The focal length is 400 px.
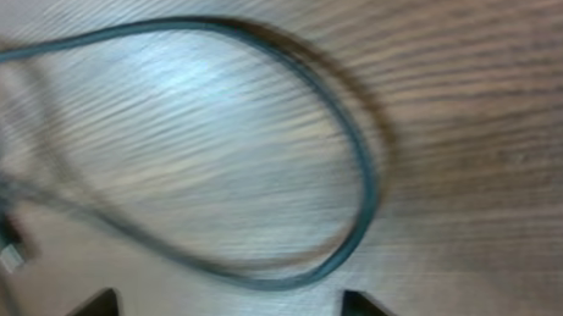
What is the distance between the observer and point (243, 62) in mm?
117

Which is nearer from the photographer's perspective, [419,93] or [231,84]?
[419,93]

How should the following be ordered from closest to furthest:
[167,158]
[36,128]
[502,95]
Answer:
[502,95], [167,158], [36,128]

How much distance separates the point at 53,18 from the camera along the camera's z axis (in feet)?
0.466

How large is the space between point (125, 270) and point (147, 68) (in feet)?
0.326

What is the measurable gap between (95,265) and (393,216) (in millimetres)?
148

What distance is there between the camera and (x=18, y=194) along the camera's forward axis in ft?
0.644

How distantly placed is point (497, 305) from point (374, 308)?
4.8 centimetres

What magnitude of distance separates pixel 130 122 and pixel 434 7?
106mm

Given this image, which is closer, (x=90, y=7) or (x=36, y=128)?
(x=90, y=7)

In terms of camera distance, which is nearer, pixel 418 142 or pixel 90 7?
pixel 418 142

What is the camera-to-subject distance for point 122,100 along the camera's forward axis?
0.464 feet

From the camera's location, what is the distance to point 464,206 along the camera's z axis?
0.106 meters

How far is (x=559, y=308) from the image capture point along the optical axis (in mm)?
105

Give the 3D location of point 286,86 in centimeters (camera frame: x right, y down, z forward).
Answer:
(0.1, -2.0, 11.4)

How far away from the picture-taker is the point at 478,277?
0.364ft

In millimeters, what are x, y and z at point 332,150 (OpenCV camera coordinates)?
(14, -2, 115)

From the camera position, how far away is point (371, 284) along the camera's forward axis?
0.411ft

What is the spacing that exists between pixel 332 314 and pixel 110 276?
4.44 inches

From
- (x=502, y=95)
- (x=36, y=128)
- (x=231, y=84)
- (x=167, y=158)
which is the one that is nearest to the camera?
(x=502, y=95)

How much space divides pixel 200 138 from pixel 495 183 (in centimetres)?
8.5

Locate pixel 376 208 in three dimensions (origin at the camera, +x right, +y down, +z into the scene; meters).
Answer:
(0.026, 0.014, 0.116)

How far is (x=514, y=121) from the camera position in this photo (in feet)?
0.311
